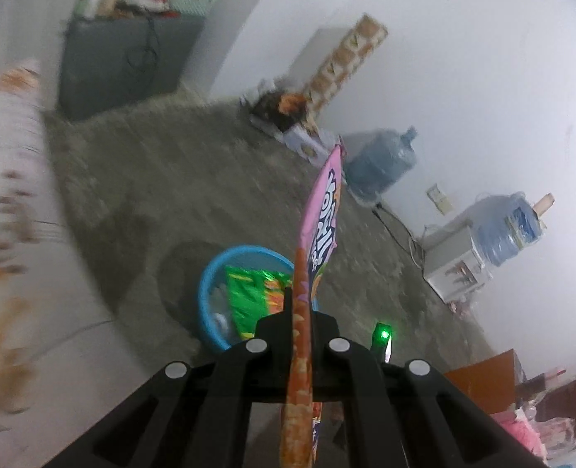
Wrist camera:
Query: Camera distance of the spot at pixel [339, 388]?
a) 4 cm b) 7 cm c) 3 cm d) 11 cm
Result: b
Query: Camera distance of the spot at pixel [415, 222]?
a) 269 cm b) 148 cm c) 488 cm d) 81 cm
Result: b
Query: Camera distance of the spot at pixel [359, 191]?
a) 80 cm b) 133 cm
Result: b
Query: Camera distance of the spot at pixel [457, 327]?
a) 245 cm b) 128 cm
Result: b
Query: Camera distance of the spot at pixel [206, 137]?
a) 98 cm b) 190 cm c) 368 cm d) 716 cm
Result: a
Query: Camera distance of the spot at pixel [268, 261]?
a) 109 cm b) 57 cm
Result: b
